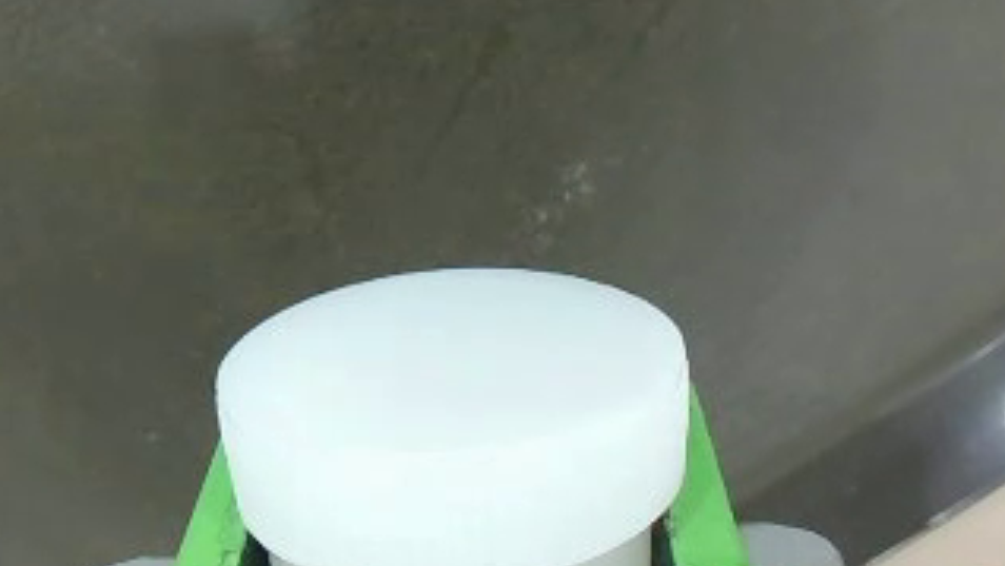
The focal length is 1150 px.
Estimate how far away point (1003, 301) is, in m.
0.250
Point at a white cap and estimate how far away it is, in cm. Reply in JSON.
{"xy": [462, 428], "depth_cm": 10.8}
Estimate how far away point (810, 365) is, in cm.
25.8
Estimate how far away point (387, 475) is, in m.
0.105
